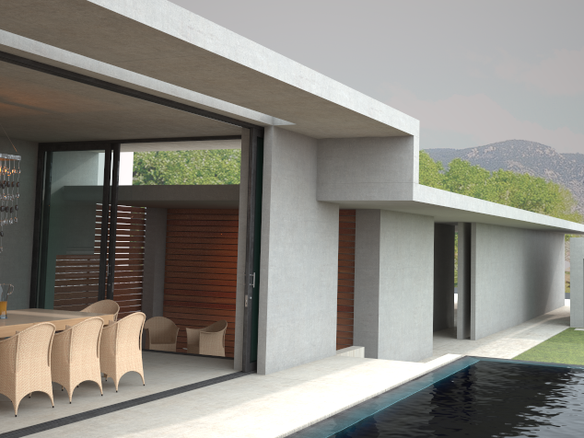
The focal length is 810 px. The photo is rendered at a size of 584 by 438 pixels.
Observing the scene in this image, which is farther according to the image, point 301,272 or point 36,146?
point 36,146

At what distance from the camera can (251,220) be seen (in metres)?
10.7

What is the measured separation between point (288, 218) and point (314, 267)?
112 centimetres

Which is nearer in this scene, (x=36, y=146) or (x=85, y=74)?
(x=85, y=74)

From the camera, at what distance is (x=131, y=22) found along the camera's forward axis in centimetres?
580

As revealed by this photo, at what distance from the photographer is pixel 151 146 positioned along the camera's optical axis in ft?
45.1

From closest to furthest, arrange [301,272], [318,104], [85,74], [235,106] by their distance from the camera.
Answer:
[85,74]
[318,104]
[235,106]
[301,272]

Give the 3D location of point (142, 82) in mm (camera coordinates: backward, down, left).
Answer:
(-8246, -1392, 1521)

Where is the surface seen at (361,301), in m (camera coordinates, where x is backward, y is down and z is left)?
(-14.60, 1.46, -1.24)

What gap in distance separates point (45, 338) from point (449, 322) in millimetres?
17330

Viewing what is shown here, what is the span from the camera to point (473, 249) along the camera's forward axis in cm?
2078

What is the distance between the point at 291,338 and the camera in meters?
11.4

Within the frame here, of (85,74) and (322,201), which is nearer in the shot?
(85,74)

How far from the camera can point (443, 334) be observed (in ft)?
72.1

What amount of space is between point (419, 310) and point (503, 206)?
276 centimetres

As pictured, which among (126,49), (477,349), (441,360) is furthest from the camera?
(477,349)

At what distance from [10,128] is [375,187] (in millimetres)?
5356

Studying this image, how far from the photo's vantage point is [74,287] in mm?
13186

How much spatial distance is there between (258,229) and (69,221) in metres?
3.92

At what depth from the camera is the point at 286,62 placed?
784 cm

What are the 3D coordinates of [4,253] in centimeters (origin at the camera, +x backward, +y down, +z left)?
(-1304, 54, 455)

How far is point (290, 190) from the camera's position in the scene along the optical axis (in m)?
11.3

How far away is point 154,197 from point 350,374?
15.1 feet
